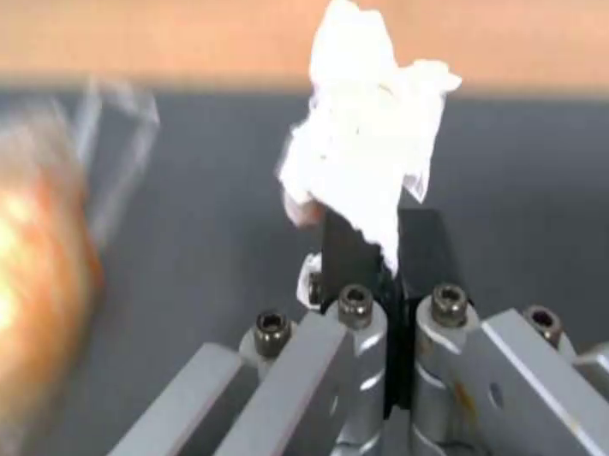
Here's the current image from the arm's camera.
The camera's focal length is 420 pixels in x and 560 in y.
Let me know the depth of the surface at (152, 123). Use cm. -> 24.8 cm.
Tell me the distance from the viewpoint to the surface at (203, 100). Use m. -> 0.262 m.
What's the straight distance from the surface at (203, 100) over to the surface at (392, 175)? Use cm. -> 17.4 cm.
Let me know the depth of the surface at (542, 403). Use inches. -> 2.5 in.
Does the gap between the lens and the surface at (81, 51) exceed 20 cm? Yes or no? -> Yes.
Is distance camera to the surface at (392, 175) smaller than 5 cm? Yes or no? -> No.
